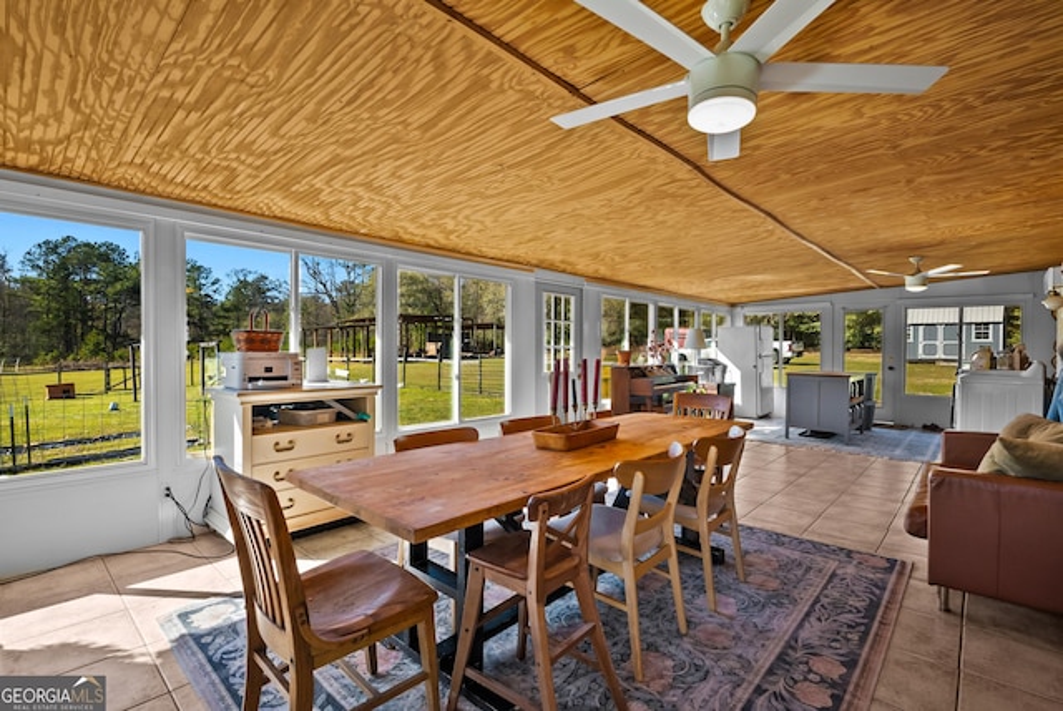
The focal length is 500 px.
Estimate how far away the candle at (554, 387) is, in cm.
211.2
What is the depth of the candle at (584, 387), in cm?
234.4
